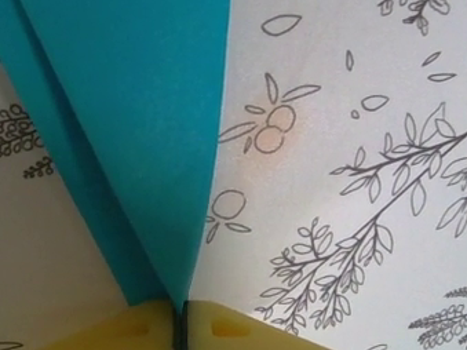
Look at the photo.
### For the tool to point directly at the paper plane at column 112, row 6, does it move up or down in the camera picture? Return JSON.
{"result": "up"}

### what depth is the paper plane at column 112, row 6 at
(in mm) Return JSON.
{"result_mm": 73}

